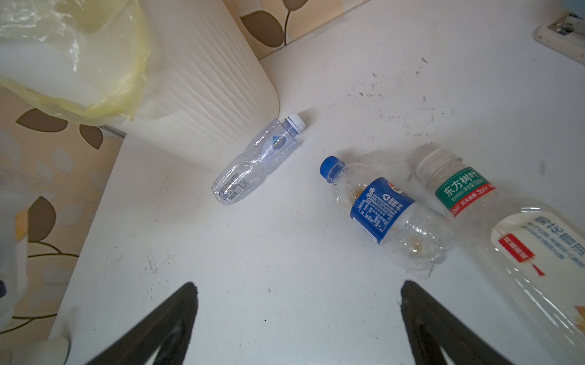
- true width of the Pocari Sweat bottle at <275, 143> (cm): 5.5
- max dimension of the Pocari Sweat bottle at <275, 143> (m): 0.181
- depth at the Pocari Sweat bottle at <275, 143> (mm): 319
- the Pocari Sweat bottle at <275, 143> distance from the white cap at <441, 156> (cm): 21.4
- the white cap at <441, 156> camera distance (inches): 8.2
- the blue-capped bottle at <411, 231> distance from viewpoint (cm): 18.5
